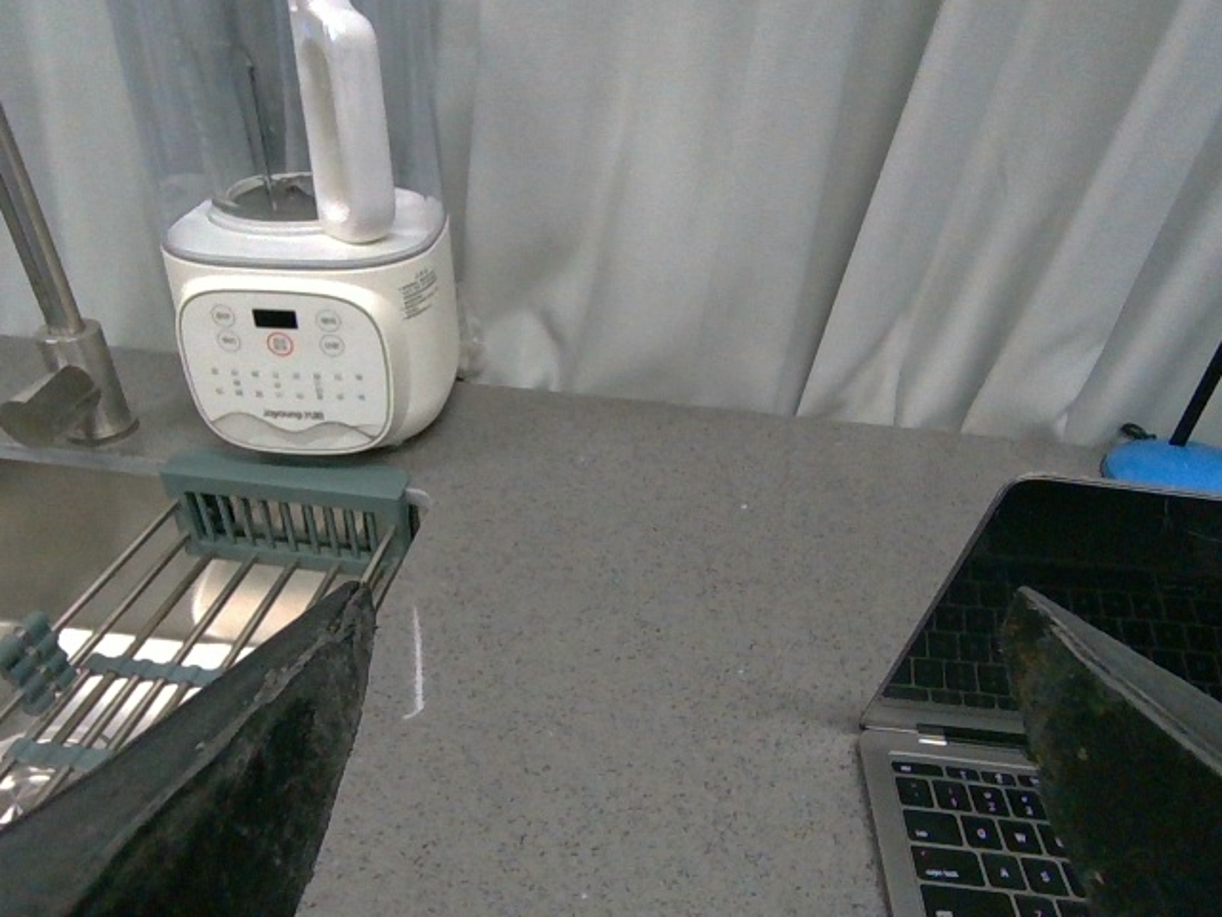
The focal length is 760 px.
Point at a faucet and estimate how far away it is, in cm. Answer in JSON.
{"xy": [79, 402], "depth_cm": 58.4}
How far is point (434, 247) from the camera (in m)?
0.586
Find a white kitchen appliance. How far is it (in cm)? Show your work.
Position in the image: (312, 277)
Edges: (163, 253), (440, 206)
Apparent size = √((440 - 163)² + (253 - 206)²) = 281 px
Real size ≈ 20.7 cm
Depth = focal length · real size / apparent size = 760 · 20.7 / 281 = 56.0 cm
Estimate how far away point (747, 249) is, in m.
0.645
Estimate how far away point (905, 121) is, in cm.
57.7
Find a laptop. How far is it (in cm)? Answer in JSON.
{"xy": [1121, 554], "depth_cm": 30.5}
